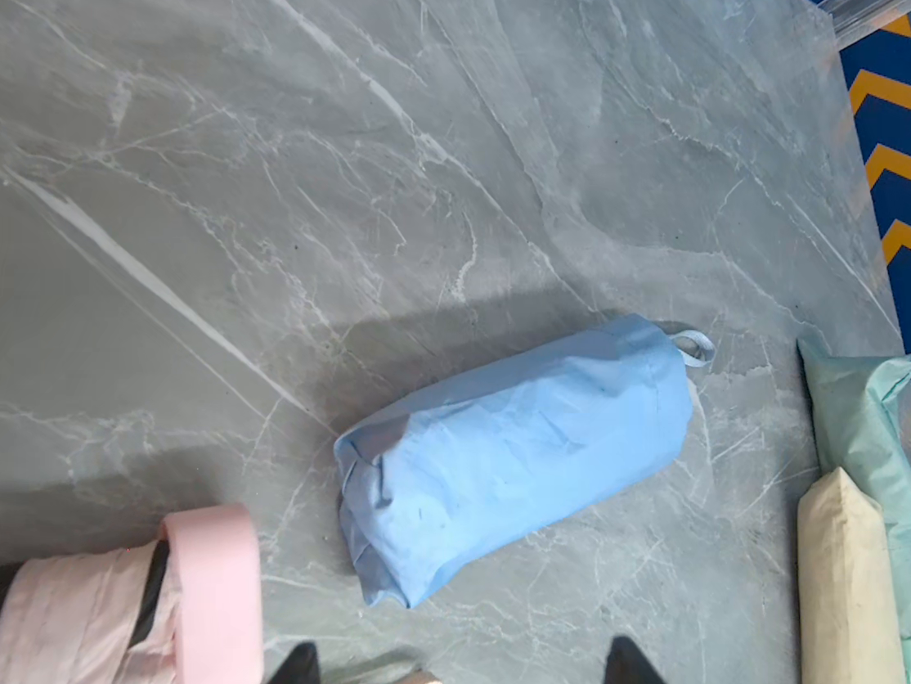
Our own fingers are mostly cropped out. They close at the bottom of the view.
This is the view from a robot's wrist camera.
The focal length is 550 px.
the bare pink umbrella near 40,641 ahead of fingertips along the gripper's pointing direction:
2.5 centimetres.
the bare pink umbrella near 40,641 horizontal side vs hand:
Left.
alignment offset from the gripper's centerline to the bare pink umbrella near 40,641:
Left: 10.0 centimetres, down: 2.5 centimetres.
